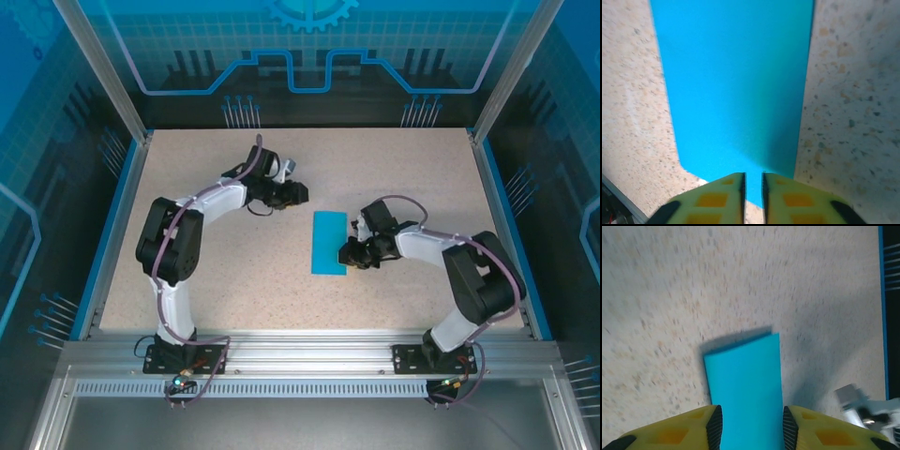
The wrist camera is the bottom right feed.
Q1. I'm trying to tell which is farther from the camera, pixel x=833, y=292 or pixel x=740, y=424.
A: pixel x=740, y=424
B: pixel x=833, y=292
A1. B

Q2. More than 0.5 m between the camera and the paper at x=745, y=393?
A: Yes
B: No
A2. B

Q3. How far does the camera sit from pixel x=774, y=262?
A: 0.113 m
B: 0.237 m
A3. B

Q4. Which is at a greater distance from the camera, pixel x=691, y=342 or pixel x=765, y=442?
A: pixel x=765, y=442
B: pixel x=691, y=342
A4. A

Q5. pixel x=812, y=407 or pixel x=742, y=345 nearer to camera
A: pixel x=812, y=407
B: pixel x=742, y=345
A5. B

Q6. Quick check: how far is the paper at x=745, y=393 from pixel x=740, y=424?
A: 0.017 m
B: 0.032 m
A6. B

